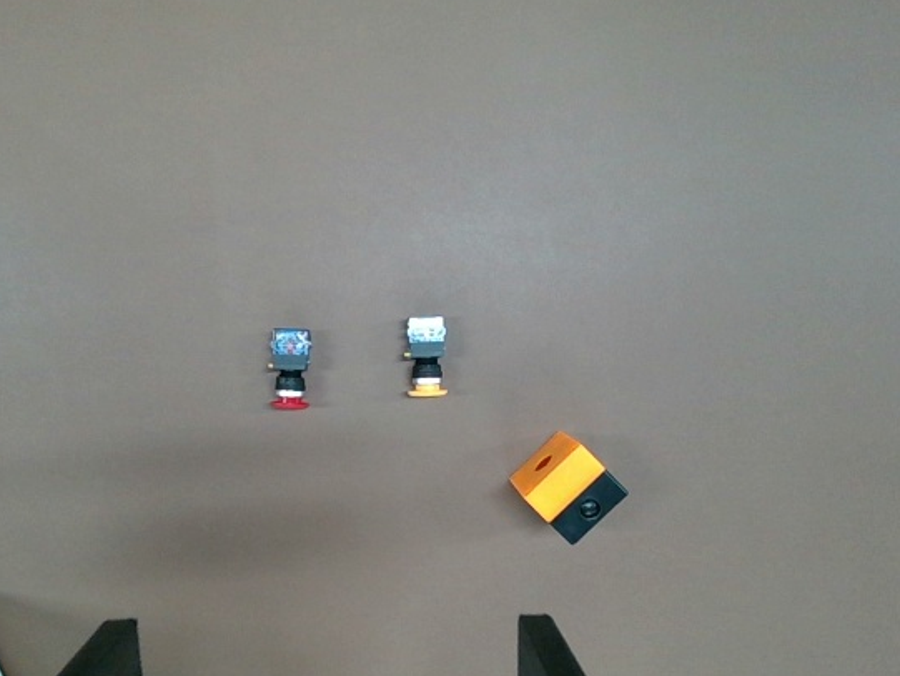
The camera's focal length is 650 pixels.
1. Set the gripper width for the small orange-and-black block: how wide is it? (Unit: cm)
roughly 8.7 centimeters
